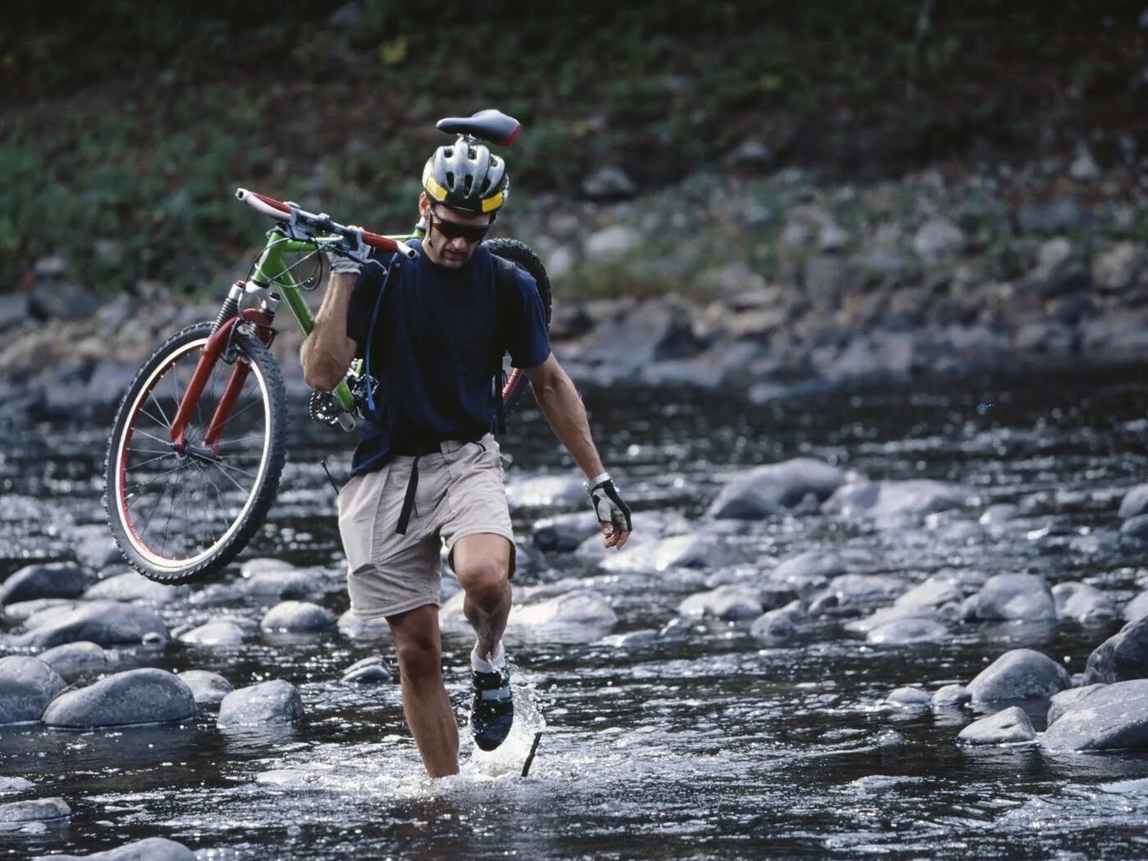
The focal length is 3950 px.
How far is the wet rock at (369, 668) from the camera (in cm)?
1814.1
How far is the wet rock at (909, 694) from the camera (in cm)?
1598.4
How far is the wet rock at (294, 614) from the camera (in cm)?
2100.0
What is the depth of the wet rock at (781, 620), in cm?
1957.8
